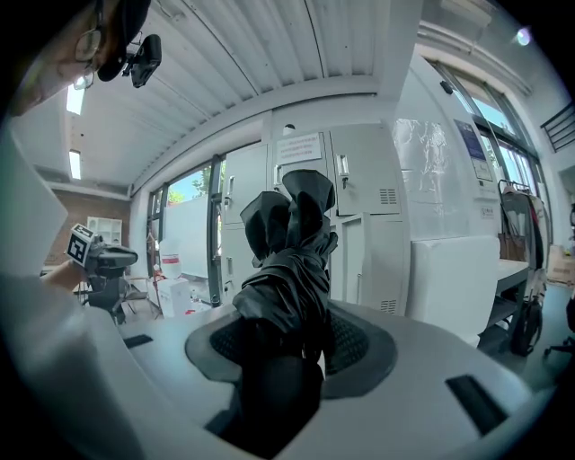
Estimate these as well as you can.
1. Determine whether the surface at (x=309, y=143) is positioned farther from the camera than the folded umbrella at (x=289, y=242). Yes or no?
yes
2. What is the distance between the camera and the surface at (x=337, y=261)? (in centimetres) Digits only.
49.6
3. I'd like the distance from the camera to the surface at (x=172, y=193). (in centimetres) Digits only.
239.5
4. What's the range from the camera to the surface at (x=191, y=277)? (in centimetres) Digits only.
202.1
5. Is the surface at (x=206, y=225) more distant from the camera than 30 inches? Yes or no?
yes
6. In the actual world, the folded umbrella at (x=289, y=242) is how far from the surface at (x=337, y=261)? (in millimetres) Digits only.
445
